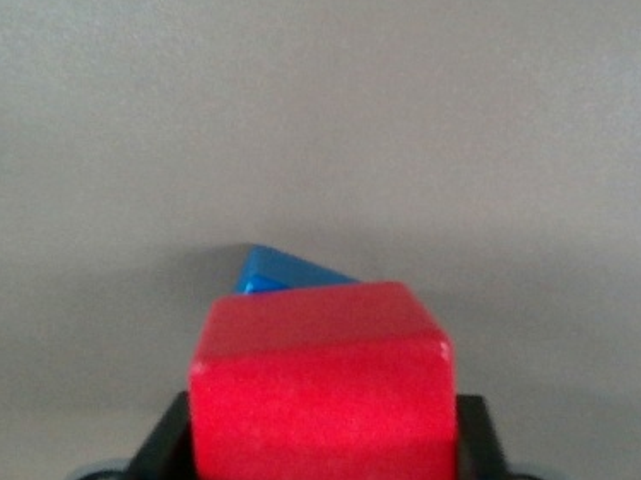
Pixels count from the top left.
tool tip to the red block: 45mm
